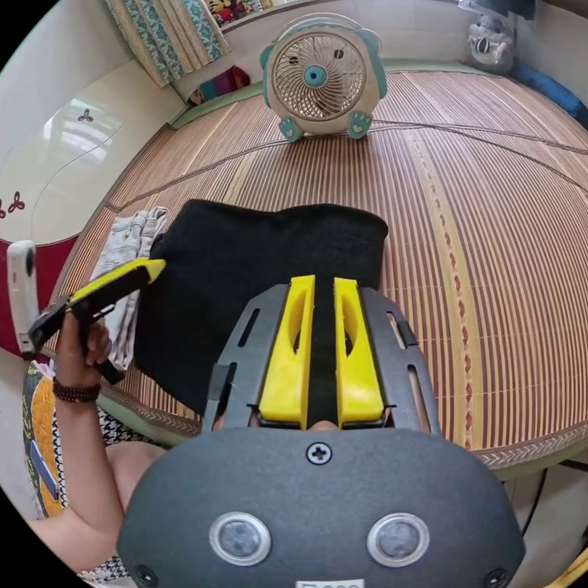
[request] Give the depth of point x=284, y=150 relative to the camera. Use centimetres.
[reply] 51.1 cm
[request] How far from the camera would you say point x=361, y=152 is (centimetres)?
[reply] 42.1 cm
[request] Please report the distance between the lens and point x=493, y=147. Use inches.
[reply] 11.8 in
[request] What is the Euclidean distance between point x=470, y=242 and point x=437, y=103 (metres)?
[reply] 0.585 m
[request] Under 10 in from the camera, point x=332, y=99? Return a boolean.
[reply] false
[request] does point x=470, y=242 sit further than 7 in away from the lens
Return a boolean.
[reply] true
